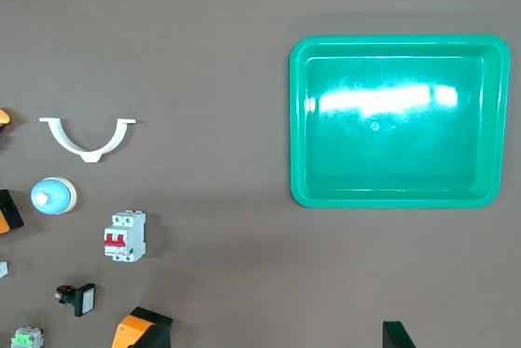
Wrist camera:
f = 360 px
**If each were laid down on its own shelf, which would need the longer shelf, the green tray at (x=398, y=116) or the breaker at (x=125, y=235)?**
the green tray

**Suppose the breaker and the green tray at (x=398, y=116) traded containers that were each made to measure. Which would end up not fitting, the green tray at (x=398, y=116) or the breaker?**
the green tray

